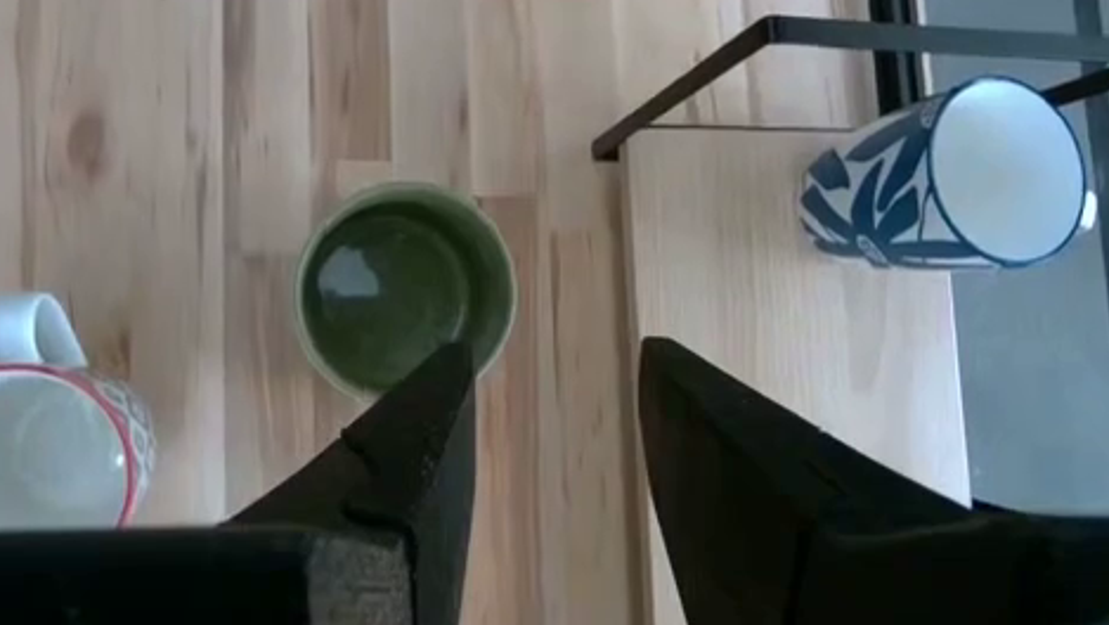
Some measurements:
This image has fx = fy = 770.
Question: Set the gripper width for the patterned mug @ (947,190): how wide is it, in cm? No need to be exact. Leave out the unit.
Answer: 7

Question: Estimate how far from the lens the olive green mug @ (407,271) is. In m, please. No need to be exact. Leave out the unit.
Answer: 0.41

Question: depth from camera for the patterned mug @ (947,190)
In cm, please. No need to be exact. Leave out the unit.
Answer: 32

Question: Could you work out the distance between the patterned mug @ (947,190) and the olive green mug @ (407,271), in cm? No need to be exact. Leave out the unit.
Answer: 25

